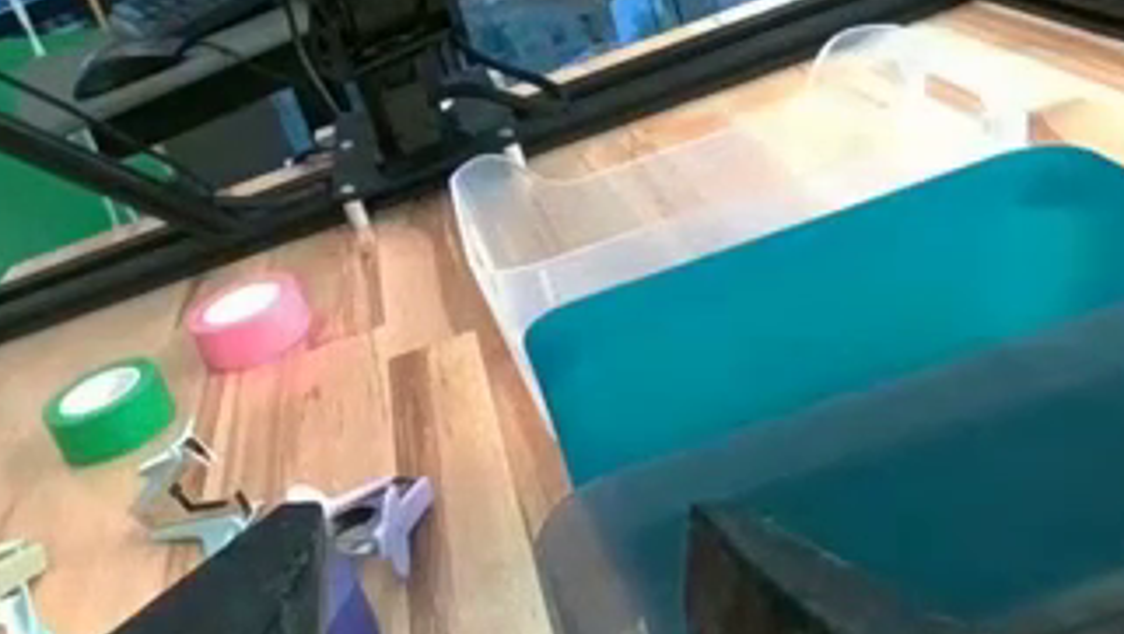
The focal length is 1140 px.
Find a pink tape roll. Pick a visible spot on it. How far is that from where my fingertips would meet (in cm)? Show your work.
Where the fingertips would meet: pixel (525, 541), depth: about 10.9 cm
Pink tape roll: pixel (246, 320), depth: about 59.4 cm
Forward = object depth - fingertip depth = 59.4 - 10.9 = 48.5 cm
Right of the fingertips: about -9.9 cm
Down from the fingertips: about -3.3 cm
Distance = sqrt(forward^2 + right^2 + down^2) = sqrt(48.5^2 + (-9.9)^2 + (-3.3)^2) = 49.6 cm
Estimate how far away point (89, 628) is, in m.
0.43
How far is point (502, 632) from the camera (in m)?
0.35
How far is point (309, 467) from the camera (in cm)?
48.2
